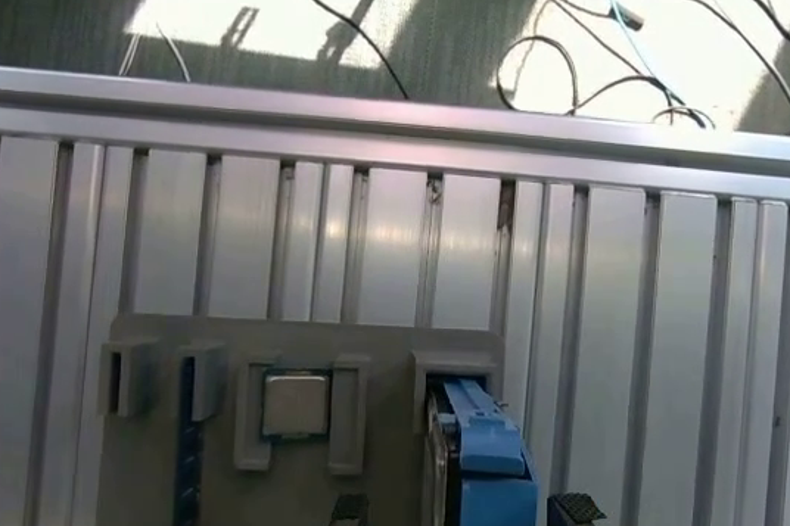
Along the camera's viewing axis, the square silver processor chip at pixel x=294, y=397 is 29.4 centimetres out.
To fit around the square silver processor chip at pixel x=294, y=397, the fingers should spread 3.2 centimetres.
